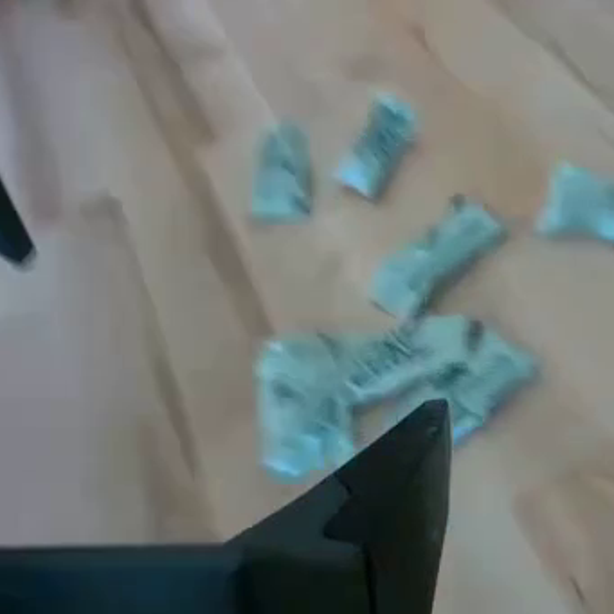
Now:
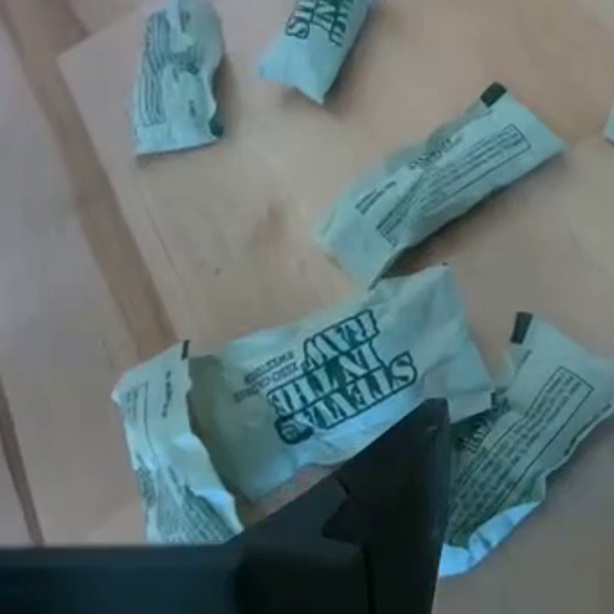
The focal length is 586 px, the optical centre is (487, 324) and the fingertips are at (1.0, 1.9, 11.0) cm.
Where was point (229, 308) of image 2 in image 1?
[307, 322]
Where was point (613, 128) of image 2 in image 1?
[538, 227]
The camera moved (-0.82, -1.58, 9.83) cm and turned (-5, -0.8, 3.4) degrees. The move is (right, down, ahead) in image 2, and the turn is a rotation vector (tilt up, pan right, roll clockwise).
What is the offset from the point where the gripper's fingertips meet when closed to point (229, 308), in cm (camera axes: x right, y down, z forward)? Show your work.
In image 1: (307, 322)
Lens distortion: small
With the camera's turn undone = (307, 322) rotated by (5, 0.8, -3.4) degrees = (314, 281)
Disparity in x = 314 - 229 = 85 px
Pixels from centre = 314 - 487 = -173 px
Depth = (focal length * move right - pixels from centre * move ahead) / disparity = (586 * (-0.82) - (-173) * 9.83) / 85 = (-480.52 - (-1700.59)) / 85 = 1220.07 / 85 = 14.4 cm
Right of the camera = (x - centre x) * depth / focal length = (229 - 487) * 14.4 / 586 = -6.3 cm
Down from the camera = (y - centre y) * depth / focal length = (308 - 324) * 14.4 / 586 = -0.4 cm
From the fingertips = (right, down, depth) - fingertips = (-6.3, -0.4, 14.4) - (1.0, 1.9, 11.0) = (-7.3, -2.3, 3.4) cm
Would closing now pinch that exact spot? no
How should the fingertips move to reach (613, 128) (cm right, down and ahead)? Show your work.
In image 1: (538, 227)
Lens distortion: small
With the camera's turn undone = (538, 227) rotated by (5, 0.8, -3.4) degrees = (540, 170)
Disparity in x = 540 - 613 = -73 px
Pixels from centre = 540 - 487 = 53 px
Depth = (focal length * move right - pixels from centre * move ahead) / disparity = (586 * (-0.82) - 53 * 9.83) / (-73) = (-480.52 - 520.99) / (-73) = -1001.51 / (-73) = 13.7 cm
Right of the camera = (x - centre x) * depth / focal length = (613 - 487) * 13.7 / 586 = 2.9 cm
Down from the camera = (y - centre y) * depth / focal length = (128 - 324) * 13.7 / 586 = -4.6 cm
From the fingertips = (right, down, depth) - fingertips = (2.9, -4.6, 13.7) - (1.0, 1.9, 11.0) = (1.9, -6.5, 2.7) cm
Would closing now pinch that exact spot? no
